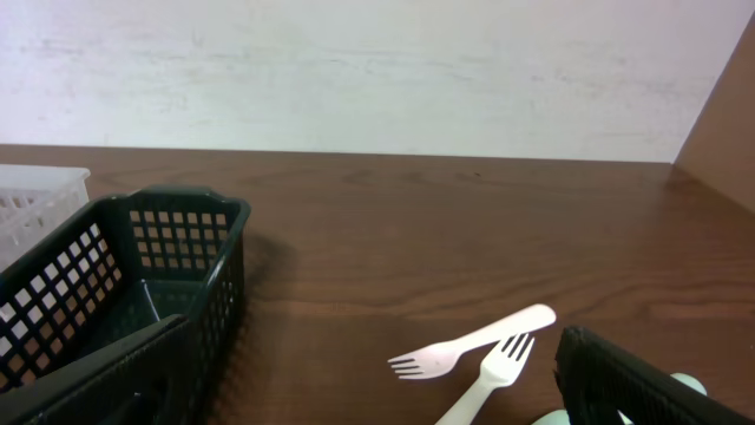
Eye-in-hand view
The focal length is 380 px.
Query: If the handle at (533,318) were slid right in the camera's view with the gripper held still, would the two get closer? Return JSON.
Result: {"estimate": "no"}
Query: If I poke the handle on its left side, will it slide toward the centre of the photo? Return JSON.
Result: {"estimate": "no"}
